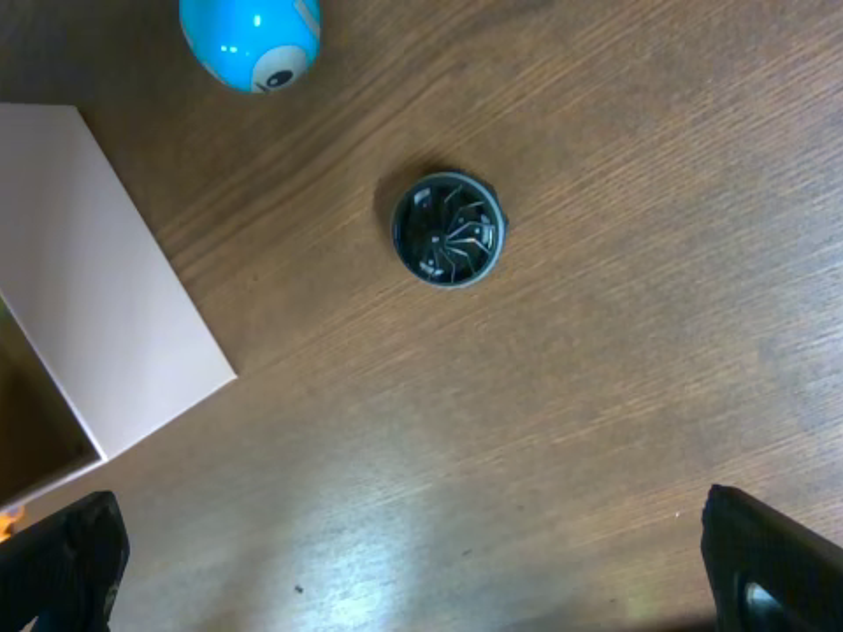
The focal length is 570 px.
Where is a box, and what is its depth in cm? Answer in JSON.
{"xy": [4, 409], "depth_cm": 40.4}
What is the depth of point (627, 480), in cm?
28.8
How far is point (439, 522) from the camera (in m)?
0.336
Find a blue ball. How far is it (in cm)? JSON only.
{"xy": [250, 35], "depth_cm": 23.0}
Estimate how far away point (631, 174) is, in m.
0.245
